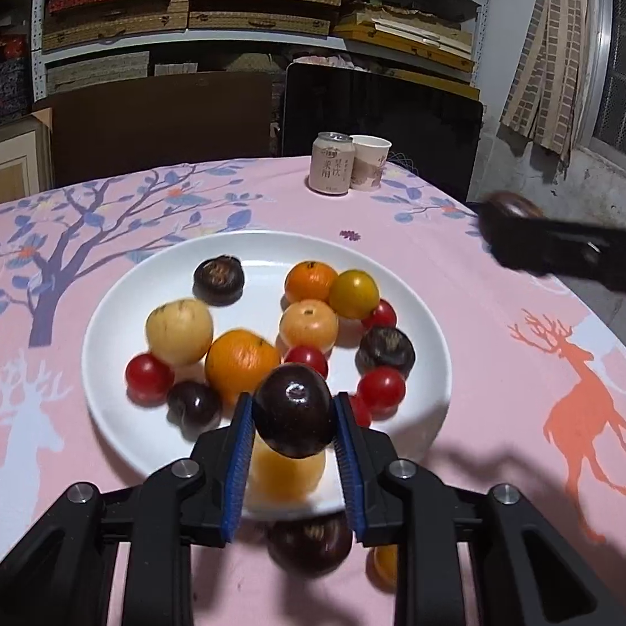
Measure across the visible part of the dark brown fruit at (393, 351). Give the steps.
Actual size ≈ 4.2 cm
Edges: (358, 347), (415, 354)
Size in the image = √((415 − 358)² + (354 − 347)²) = 57 px
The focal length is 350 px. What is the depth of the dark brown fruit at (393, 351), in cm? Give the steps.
Distance = focal length × actual size / size in the image = 350 × 4.2 / 57 = 25.8 cm
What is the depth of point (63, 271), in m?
0.311
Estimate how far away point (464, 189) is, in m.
1.564
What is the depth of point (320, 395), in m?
0.112
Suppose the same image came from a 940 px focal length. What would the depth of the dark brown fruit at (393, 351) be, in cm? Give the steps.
Distance = focal length × actual size / size in the image = 940 × 4.2 / 57 = 69.3 cm
